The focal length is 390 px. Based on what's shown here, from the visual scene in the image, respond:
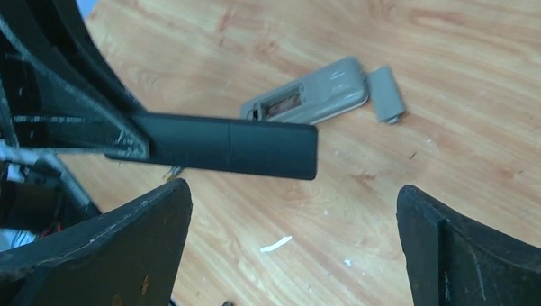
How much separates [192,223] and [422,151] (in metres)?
0.246

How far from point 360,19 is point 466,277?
34.4cm

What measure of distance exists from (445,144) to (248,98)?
21.5 cm

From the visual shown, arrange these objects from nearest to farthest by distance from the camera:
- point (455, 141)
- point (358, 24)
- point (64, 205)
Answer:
point (455, 141), point (358, 24), point (64, 205)

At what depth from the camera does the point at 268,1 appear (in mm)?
458

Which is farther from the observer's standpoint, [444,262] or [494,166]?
[494,166]

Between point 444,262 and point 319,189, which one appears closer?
point 444,262

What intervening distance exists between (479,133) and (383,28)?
0.141m

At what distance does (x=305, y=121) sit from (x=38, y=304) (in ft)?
1.003

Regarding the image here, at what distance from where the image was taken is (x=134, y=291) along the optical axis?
10.5 centimetres

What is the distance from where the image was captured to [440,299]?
9.5 centimetres

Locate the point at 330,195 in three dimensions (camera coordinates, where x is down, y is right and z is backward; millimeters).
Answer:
(38, 54, -340)

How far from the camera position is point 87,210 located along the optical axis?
0.518 meters

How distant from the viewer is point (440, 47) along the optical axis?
32.4 cm

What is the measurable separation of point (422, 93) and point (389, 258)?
0.142 meters

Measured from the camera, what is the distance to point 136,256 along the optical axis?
0.106m

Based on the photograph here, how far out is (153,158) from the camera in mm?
268

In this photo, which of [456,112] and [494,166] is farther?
[456,112]

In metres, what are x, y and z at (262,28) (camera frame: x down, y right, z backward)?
(-0.146, -0.009, -0.450)

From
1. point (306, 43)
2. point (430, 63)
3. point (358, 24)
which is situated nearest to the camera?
point (430, 63)

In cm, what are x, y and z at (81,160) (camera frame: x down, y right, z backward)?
(1.0, -26.0, -56.1)

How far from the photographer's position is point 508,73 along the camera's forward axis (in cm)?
28.7

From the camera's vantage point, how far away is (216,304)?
37.1 cm
